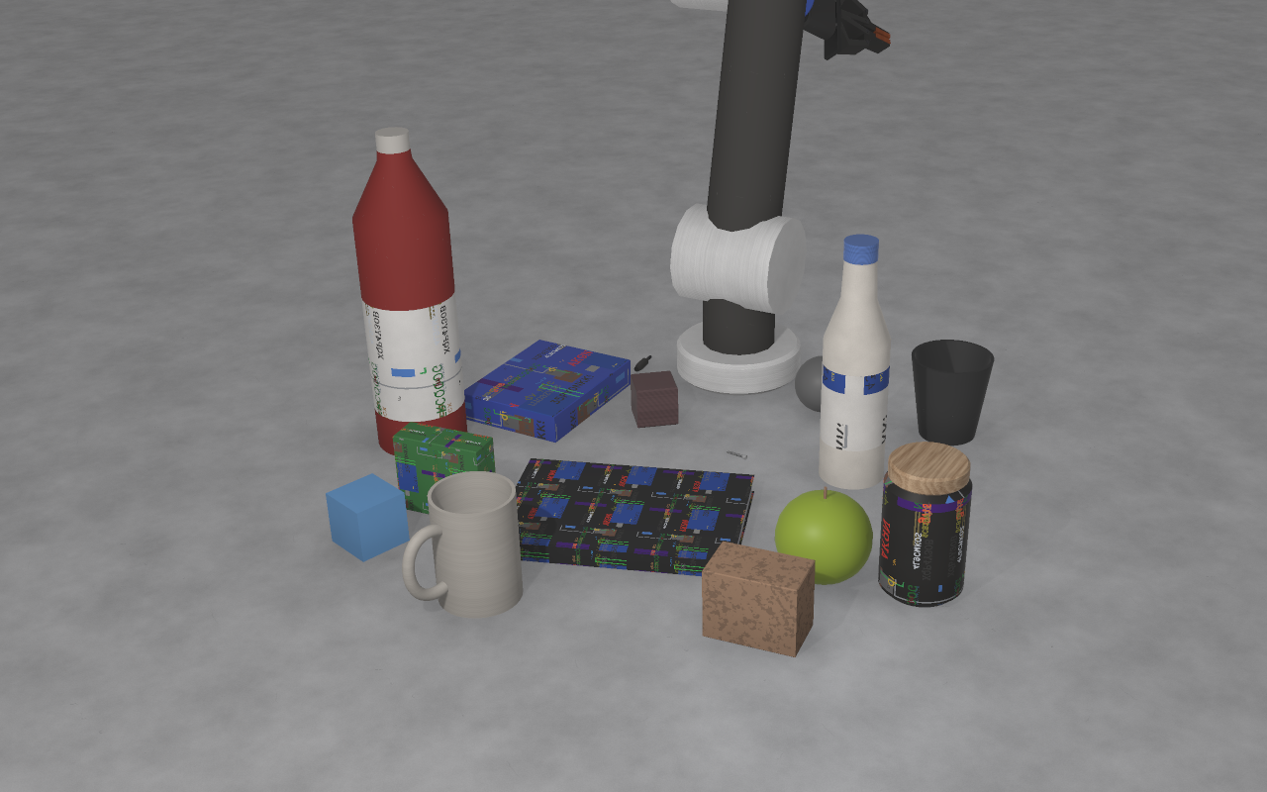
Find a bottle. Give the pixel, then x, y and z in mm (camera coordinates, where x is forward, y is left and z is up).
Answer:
(408,295), at (1340, 206, 92)

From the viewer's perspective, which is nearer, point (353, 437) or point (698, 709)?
point (698, 709)

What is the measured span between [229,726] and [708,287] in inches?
26.24

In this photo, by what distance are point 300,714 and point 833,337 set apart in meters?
0.552

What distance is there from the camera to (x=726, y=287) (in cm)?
148.2

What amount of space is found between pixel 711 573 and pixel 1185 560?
0.415m

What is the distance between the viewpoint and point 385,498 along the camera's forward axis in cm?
125.3

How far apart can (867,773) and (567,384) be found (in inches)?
23.59

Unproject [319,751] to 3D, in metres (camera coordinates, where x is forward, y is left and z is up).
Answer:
(1.036, 0.222, -0.251)

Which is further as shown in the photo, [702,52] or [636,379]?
[702,52]

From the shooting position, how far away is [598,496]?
1306 mm

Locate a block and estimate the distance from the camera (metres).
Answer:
(654,399), 1.447 metres

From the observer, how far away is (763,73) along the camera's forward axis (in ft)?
4.702

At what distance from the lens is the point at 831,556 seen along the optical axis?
1.164 meters

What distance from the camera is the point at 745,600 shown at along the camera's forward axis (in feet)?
3.651

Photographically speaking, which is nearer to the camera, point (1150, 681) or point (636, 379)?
point (1150, 681)

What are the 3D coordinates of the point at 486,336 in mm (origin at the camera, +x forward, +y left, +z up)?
(1670, 167, 68)

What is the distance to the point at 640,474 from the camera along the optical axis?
1.339 metres

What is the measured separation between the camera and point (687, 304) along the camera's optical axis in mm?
1736
